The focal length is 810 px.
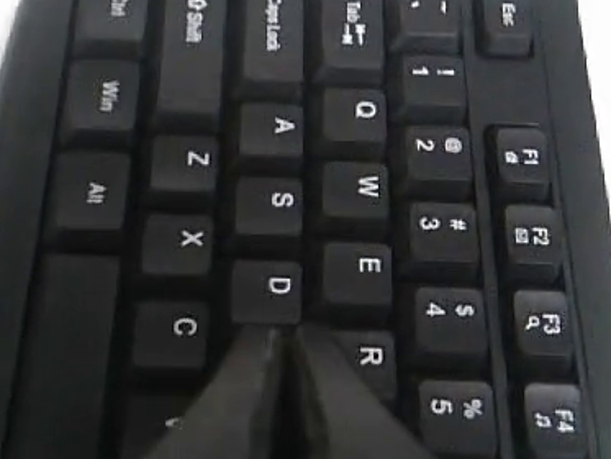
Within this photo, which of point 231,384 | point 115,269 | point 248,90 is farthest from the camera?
point 248,90

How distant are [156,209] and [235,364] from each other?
0.081 metres

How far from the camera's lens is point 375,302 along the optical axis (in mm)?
167

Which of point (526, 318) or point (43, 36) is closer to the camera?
point (526, 318)

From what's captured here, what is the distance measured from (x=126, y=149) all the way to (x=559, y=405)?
0.345 feet

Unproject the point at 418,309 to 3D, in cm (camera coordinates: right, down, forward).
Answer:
(2.3, 1.6, 16.7)

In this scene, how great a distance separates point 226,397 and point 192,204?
0.289 feet

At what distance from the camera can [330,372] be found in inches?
3.93

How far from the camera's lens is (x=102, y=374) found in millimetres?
158

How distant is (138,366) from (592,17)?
0.150 m

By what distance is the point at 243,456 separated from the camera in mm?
79

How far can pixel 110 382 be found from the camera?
0.518 ft

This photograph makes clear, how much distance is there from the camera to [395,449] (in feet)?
0.269

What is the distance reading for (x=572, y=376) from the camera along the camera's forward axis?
0.545ft

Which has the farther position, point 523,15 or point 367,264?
point 523,15

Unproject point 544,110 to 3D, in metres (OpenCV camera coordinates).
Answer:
(0.056, -0.028, 0.192)

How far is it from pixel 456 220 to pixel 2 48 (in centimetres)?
12.1

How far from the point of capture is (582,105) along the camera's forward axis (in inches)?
7.61

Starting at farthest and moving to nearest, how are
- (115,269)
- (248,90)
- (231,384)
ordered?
(248,90), (115,269), (231,384)

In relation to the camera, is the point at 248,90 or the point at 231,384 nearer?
the point at 231,384

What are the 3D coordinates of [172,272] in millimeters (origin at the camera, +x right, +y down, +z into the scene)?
(-27, 9, 166)

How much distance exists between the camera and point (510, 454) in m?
0.160

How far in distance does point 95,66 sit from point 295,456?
11.7 centimetres
